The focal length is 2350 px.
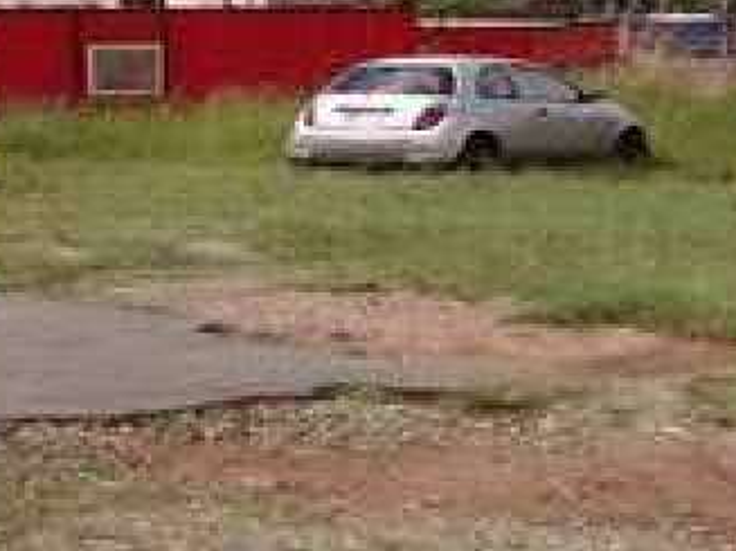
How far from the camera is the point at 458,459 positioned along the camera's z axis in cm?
865

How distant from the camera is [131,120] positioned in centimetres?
2843

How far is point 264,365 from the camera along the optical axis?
10.4 meters

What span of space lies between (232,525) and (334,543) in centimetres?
39

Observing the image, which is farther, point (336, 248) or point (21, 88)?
point (21, 88)

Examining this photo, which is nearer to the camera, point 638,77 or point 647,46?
point 638,77

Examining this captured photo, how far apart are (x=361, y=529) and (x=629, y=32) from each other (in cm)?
3132

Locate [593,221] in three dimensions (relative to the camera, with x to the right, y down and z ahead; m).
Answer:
(1.67, -0.40, 17.49)

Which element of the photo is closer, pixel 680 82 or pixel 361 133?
pixel 361 133

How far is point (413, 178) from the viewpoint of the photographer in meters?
22.5

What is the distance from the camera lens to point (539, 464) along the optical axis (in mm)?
8579

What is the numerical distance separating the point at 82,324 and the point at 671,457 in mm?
3943

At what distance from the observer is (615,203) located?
19649 mm

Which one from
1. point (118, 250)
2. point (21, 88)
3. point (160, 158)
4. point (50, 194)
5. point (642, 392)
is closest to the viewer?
point (642, 392)

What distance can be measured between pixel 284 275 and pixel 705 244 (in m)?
3.49

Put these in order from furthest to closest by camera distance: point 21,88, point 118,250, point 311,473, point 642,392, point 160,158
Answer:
point 21,88
point 160,158
point 118,250
point 642,392
point 311,473

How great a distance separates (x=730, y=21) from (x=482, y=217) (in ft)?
80.1

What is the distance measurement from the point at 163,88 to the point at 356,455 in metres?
24.6

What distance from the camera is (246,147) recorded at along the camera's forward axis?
26.7 m

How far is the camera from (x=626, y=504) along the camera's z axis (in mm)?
8016

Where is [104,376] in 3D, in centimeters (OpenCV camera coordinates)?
(-113, 43, 1007)

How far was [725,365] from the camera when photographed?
1068cm

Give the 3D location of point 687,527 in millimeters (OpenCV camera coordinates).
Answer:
(1057, 834, 7769)
